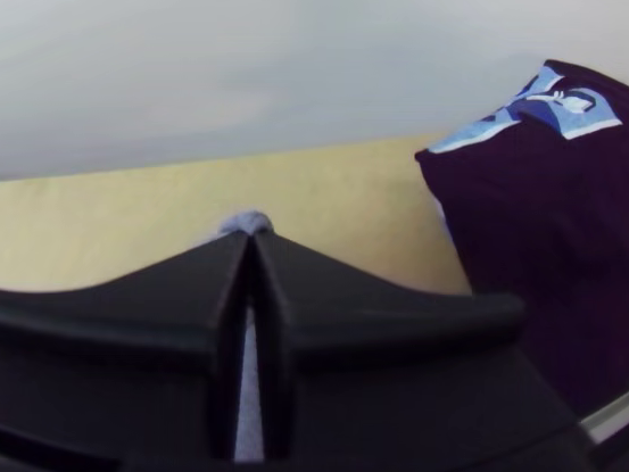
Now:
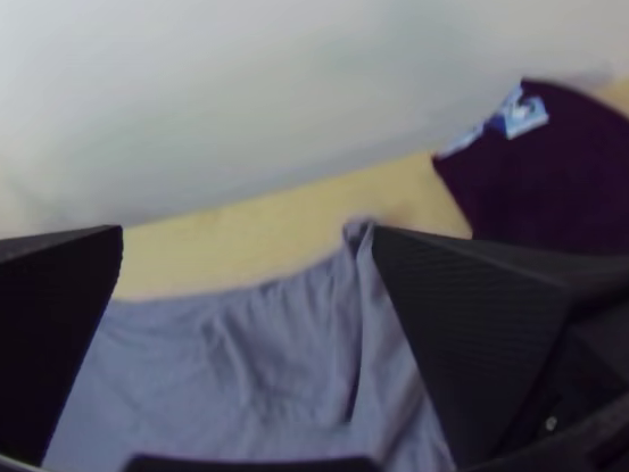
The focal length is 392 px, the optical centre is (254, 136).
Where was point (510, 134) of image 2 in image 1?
[567, 134]
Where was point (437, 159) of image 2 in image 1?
[426, 154]
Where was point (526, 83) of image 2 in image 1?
[559, 67]
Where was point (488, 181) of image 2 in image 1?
[533, 222]
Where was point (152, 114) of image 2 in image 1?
out of view
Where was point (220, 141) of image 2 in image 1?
[65, 78]
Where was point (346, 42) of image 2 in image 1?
out of view
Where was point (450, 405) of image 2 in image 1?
on the gripper
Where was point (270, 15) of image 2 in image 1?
out of view
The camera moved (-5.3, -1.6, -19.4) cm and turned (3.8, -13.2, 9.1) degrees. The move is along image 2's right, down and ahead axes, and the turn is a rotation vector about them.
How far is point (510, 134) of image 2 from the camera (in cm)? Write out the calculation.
Same point in image 1: (567, 134)
Lens distortion: too large to triangulate
Depth ≈ 30.2 cm
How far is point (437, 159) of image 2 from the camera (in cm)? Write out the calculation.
Same point in image 1: (426, 154)
Lens distortion: too large to triangulate
Depth ≈ 33.9 cm
